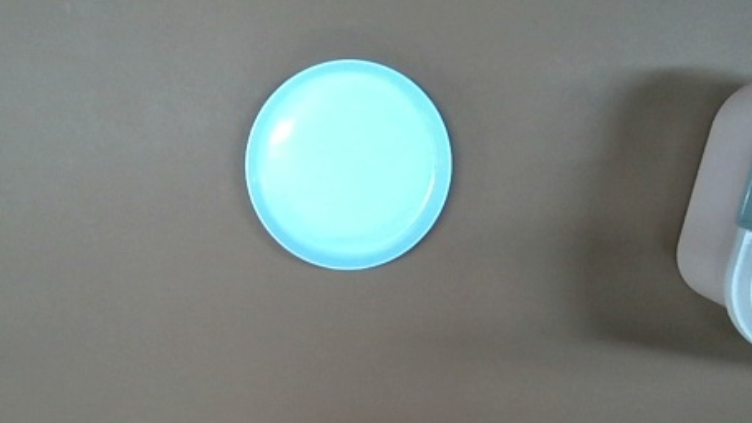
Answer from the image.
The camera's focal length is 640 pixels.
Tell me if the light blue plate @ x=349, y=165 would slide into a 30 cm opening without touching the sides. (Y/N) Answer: Y
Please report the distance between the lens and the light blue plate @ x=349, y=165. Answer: Roughly 58.6 cm.
